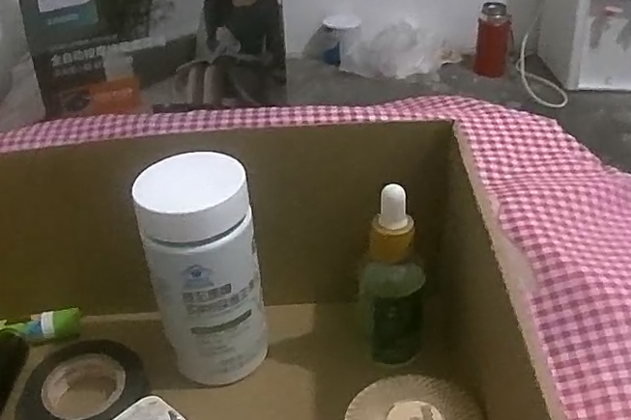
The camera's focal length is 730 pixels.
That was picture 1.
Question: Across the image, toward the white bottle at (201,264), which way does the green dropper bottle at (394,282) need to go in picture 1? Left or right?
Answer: Left

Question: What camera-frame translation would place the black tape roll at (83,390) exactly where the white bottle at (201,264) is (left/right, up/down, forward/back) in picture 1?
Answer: Right 7.0cm, up 5.9cm, back 4.0cm

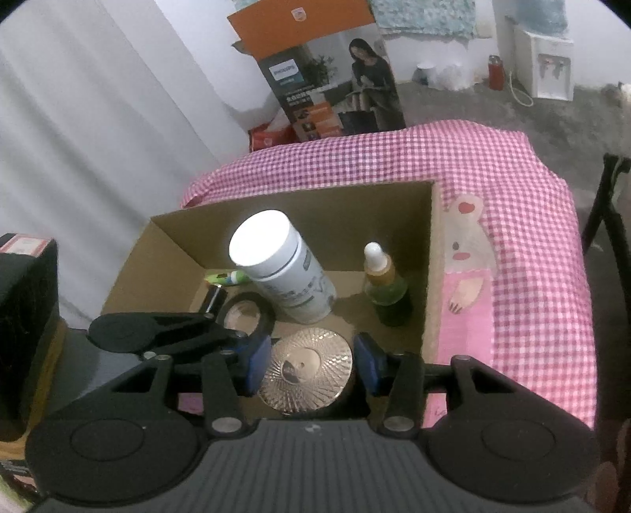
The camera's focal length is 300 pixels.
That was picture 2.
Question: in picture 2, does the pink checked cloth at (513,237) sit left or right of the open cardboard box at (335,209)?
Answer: Right

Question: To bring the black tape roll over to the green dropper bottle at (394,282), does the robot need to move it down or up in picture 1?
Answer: Up

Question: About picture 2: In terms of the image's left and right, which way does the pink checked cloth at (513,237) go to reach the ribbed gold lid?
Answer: Left

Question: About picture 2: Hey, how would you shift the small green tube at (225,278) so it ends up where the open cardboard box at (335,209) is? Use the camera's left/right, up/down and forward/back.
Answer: Right 11.8cm, up 5.5cm, back 11.3cm

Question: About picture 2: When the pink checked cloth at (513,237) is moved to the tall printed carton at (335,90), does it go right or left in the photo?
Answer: Left

